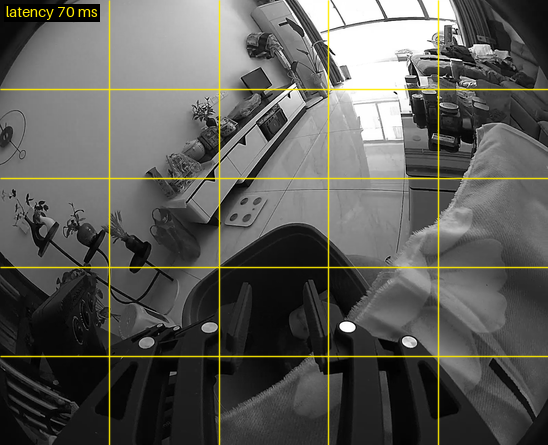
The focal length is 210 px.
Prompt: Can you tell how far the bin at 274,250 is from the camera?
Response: 0.26 meters.

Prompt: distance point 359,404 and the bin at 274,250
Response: 0.22 meters.

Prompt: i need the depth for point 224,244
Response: 1.41 meters.

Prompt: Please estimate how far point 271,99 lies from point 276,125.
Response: 0.37 meters.

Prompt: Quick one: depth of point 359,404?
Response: 0.04 meters.

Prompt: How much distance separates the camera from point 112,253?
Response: 1.17 meters.

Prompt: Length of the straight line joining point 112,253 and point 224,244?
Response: 0.86 meters.

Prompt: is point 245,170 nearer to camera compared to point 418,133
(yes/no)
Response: No.

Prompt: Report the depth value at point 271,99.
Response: 1.92 meters.

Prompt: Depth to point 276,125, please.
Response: 1.91 meters.

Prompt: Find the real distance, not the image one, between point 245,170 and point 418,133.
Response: 1.35 meters.

